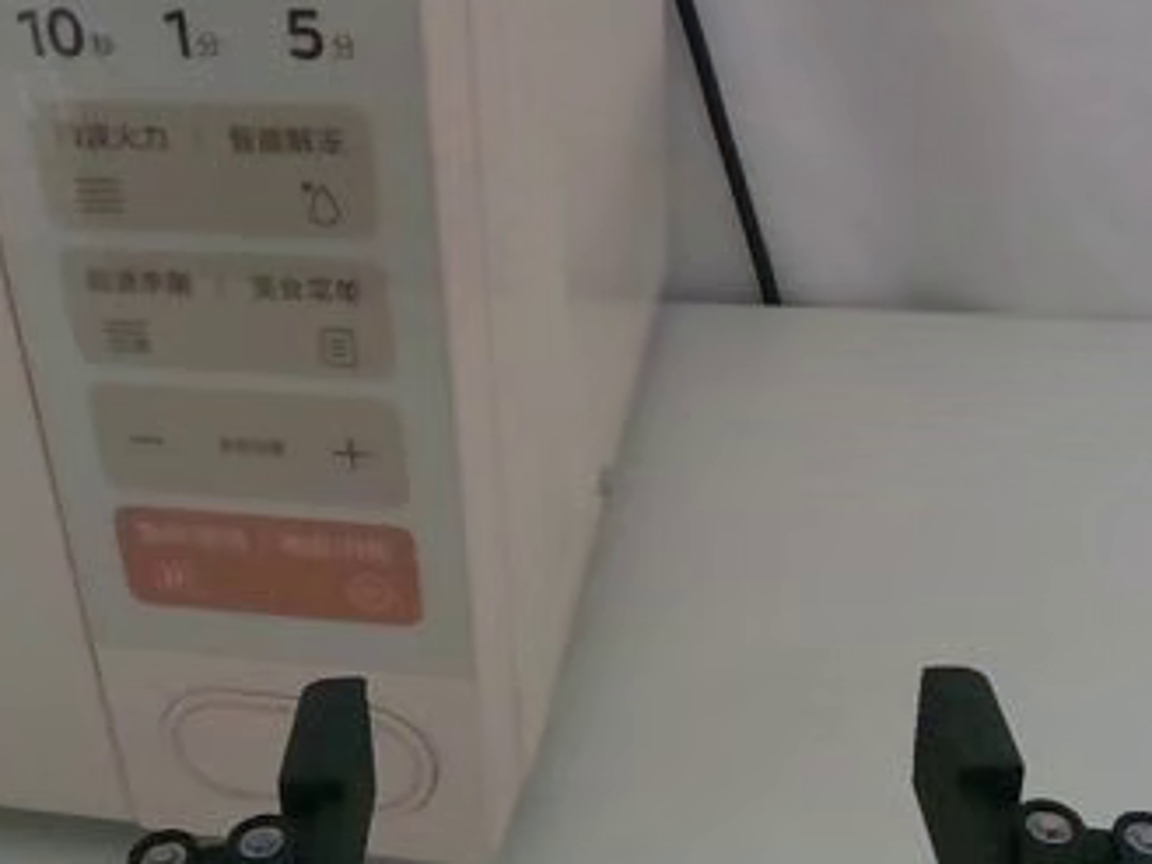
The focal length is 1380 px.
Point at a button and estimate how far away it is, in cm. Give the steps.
Position in the image: (285, 445)
Edges: (100, 437), (401, 455)
Size in the image = √((401 − 100)² + (455 − 437)²) = 302 px
True size ≈ 5.6 cm
Distance from the camera = focal length × true size / size in the image = 1380 × 5.6 / 302 = 25.6 cm
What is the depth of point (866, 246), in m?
0.530
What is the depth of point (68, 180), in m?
0.229
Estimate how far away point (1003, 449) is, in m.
0.443
